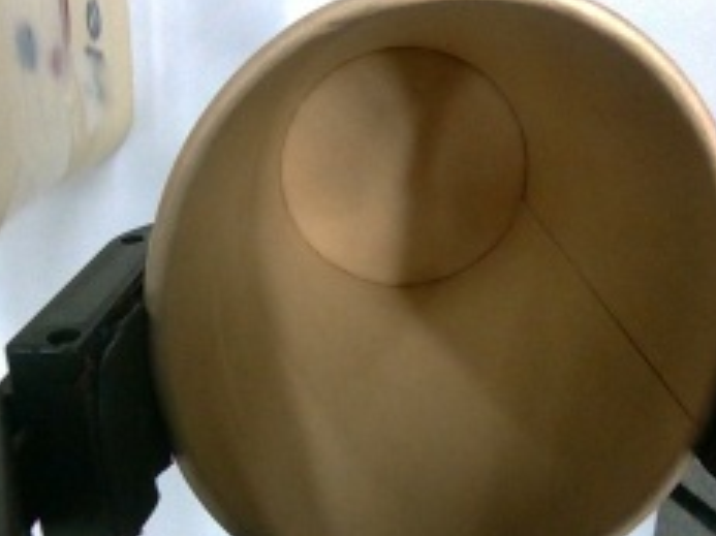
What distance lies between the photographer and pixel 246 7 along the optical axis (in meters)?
0.288

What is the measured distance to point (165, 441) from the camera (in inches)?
3.13

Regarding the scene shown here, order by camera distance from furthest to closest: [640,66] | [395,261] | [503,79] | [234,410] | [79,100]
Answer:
[79,100], [395,261], [503,79], [234,410], [640,66]

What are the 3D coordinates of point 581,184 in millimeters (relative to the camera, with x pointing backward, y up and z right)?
(-100, 13, 33)

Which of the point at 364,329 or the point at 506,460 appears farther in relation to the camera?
the point at 364,329

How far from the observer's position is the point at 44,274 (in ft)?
1.072

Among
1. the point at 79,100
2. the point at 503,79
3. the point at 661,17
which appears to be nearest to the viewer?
the point at 503,79

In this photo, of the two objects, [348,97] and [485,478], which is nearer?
[485,478]

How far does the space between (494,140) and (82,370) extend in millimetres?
91

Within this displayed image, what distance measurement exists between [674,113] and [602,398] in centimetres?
4.0

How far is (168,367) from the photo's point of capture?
7.3 centimetres

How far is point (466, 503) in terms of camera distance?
0.090 meters

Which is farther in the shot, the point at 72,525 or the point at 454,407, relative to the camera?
the point at 454,407

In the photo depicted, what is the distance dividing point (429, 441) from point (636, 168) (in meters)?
0.048

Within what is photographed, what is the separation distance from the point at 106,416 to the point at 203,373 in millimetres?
15

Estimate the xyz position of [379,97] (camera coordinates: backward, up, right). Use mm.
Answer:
(-128, 33, 4)

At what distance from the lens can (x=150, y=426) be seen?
77 millimetres

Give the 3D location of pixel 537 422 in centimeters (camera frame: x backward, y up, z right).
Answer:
(-9.5, -2.2, 2.5)

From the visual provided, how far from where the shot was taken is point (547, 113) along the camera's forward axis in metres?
0.102

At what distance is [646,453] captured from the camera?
8.0 centimetres

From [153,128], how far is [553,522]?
268 millimetres

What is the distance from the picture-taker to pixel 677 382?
80 mm
